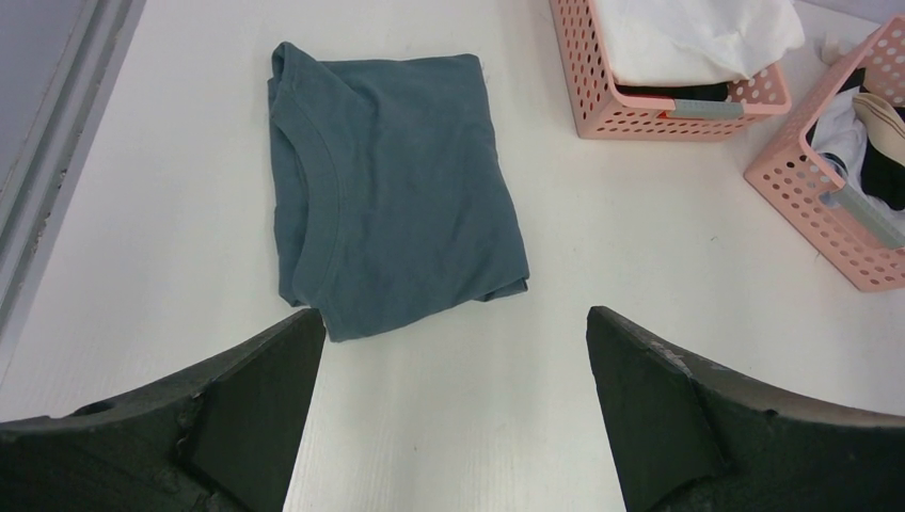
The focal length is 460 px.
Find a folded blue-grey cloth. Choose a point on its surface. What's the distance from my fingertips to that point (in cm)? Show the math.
Where the fingertips would meet: at (453, 315), depth ≈ 14.9 cm
Folded blue-grey cloth: at (390, 192), depth ≈ 39.3 cm
Ahead = object depth - fingertip depth = 39.3 - 14.9 = 24.4 cm
Right of the fingertips ≈ -5.8 cm
Down from the fingertips ≈ -7.4 cm
Total distance = sqrt(ahead^2 + right^2 + down^2) = sqrt(24.4^2 + (-5.8)^2 + (-7.4)^2) = 26.1 cm
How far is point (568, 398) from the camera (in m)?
0.408
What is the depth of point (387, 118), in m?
0.408
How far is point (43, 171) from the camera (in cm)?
38.2
